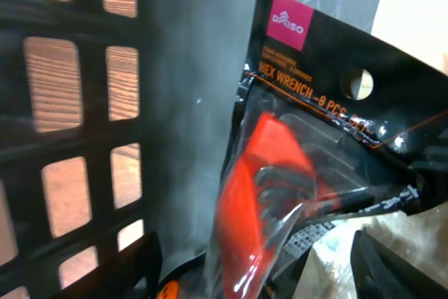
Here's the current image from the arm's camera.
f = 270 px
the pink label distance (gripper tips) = 3 inches
